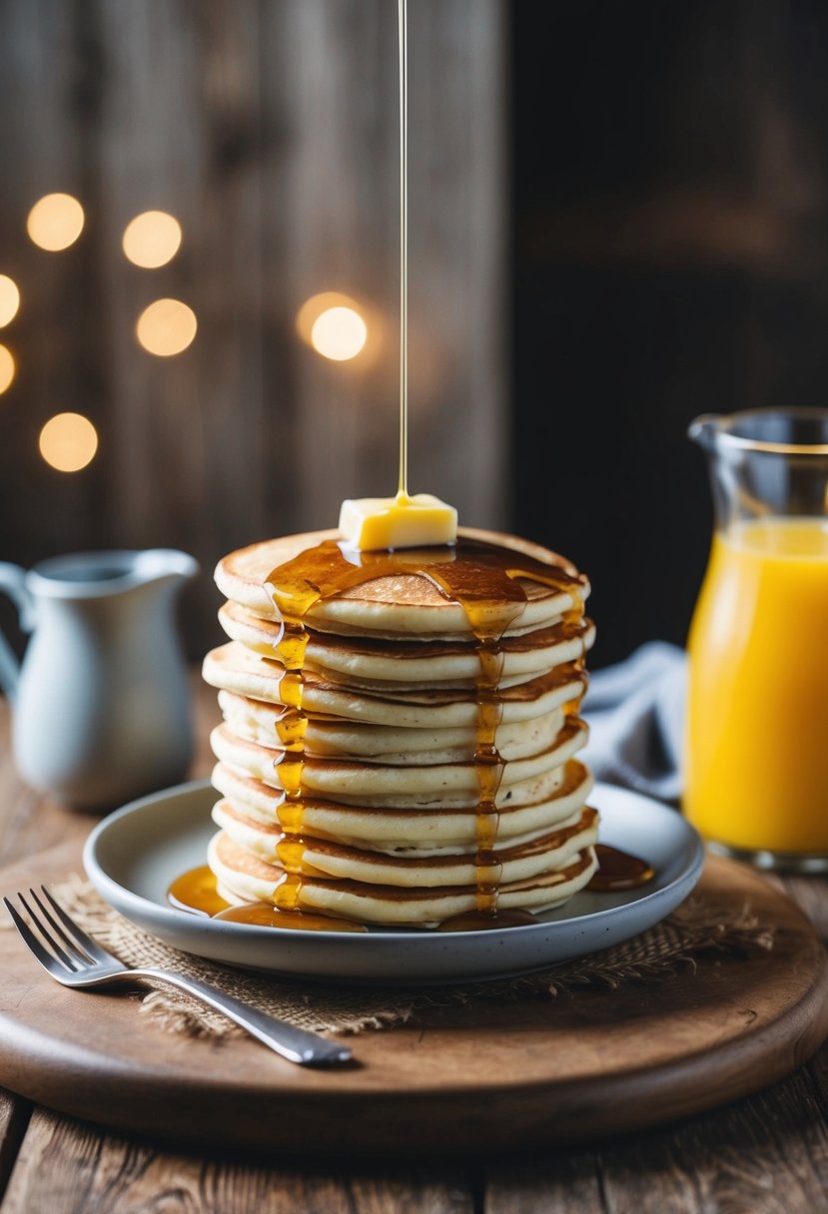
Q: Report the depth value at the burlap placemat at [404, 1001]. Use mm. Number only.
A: 711
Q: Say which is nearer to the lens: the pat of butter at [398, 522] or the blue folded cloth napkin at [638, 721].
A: pat of butter
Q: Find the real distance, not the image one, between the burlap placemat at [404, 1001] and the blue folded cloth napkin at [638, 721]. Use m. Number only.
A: 0.333
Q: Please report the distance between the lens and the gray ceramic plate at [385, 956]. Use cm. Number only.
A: 69.0
